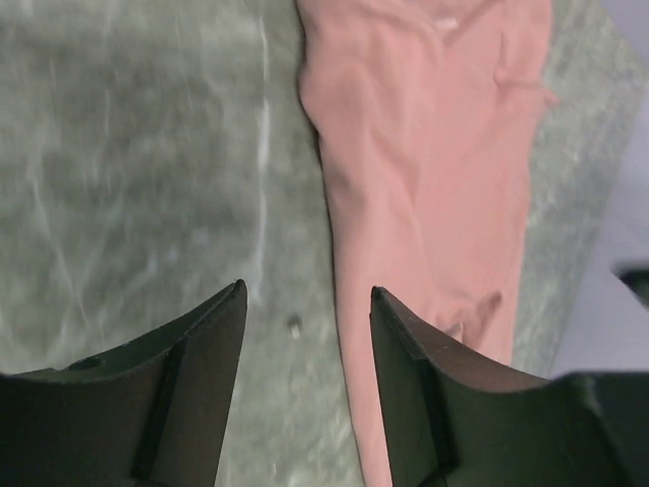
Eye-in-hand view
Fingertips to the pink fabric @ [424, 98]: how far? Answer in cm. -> Approximately 13.7 cm.
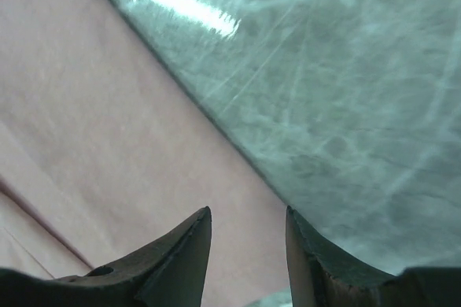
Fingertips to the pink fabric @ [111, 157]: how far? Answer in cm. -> Approximately 10.5 cm.
